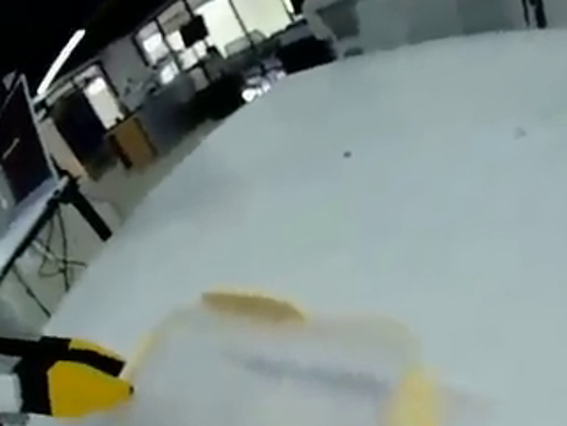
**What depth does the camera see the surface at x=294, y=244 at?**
Around 35 centimeters.

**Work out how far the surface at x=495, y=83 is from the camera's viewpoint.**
Around 47 centimeters.

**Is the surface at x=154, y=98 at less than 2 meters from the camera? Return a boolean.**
False

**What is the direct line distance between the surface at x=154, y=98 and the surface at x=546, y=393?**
Around 542 centimeters.

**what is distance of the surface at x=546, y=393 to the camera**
Around 14 centimeters.

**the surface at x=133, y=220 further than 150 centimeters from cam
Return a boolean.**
False

